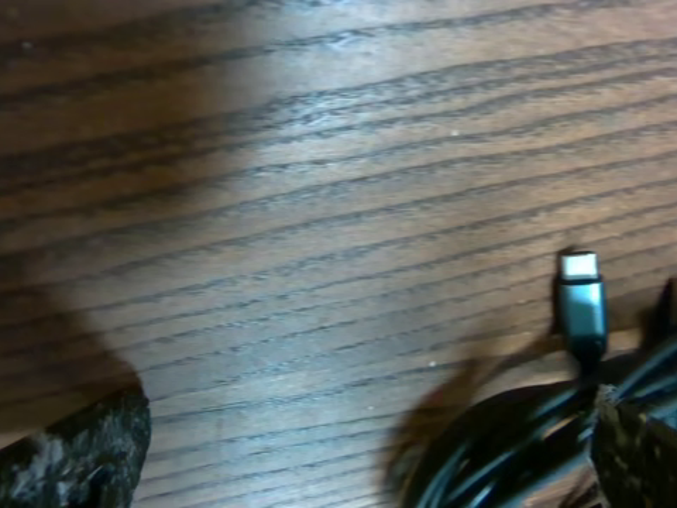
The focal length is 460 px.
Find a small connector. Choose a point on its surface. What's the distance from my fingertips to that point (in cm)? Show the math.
Where the fingertips would meet: at (372, 417), depth ≈ 9.5 cm
Small connector: at (580, 302), depth ≈ 12.2 cm
Forward = object depth − fingertip depth = 12.2 − 9.5 = 2.7 cm
Right of the fingertips ≈ 5.5 cm
Down from the fingertips ≈ -2.1 cm
Straight-line distance = √(forward² + right² + down²) = √(2.7² + 5.5² + (-2.1)²) = 6.5 cm
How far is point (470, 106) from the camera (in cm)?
9.6
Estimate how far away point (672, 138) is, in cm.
11.9
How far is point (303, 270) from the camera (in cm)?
9.7
